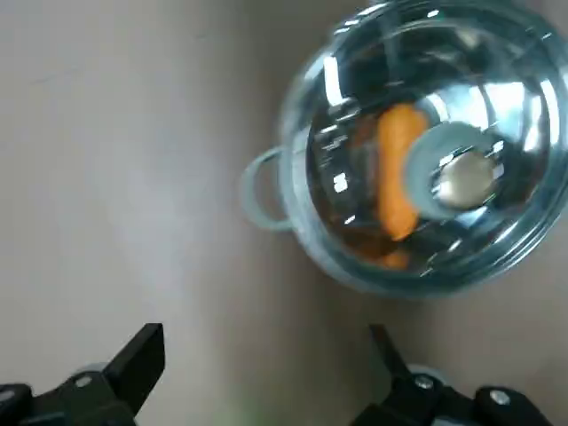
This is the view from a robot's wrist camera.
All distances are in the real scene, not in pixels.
how far apart pixel [322, 216] and pixel [240, 203] approx 0.152 m
So how far away from us is pixel [240, 203] in this picture? It's 0.410 m away.
Pick the farther one: pixel [546, 157] or pixel [252, 174]. The farther one is pixel [252, 174].
What's the camera's distance to pixel [60, 407]? The camera is 0.089 m from pixel [60, 407].
Which is closer to the camera if you compare pixel [138, 82] and pixel [322, 216]? The closer one is pixel [322, 216].
Distance from camera to pixel [62, 53]: does it exceed 0.6 m? Nope
